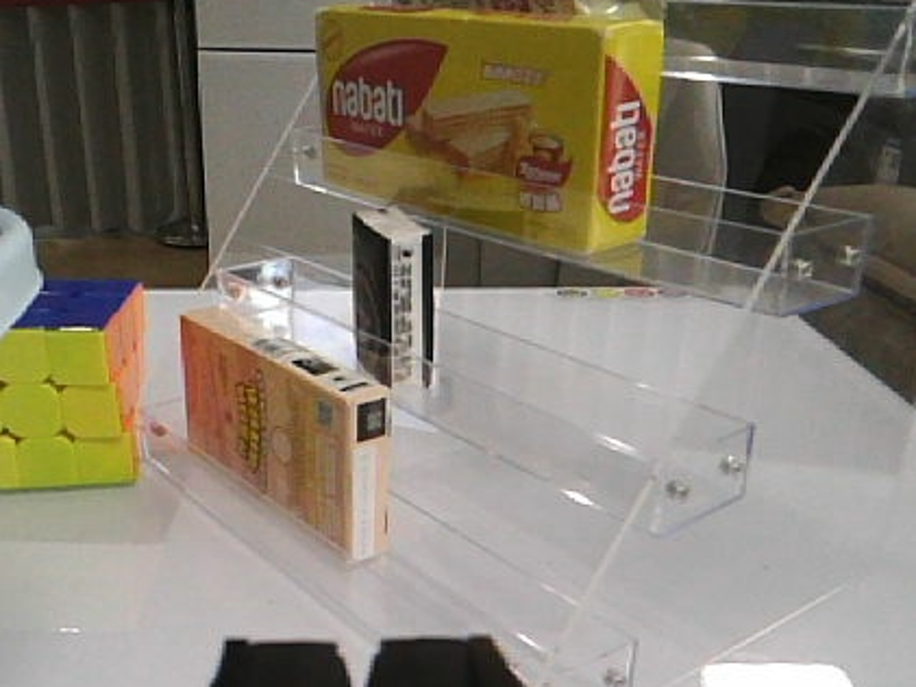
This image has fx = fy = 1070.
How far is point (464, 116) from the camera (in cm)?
48.7
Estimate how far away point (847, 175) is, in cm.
38.7
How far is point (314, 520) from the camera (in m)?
0.506
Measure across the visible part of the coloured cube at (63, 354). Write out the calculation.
Real size: about 11.5 cm
Edges: (63, 279), (63, 485)
Size in pixels = 485 - 279 = 206 px
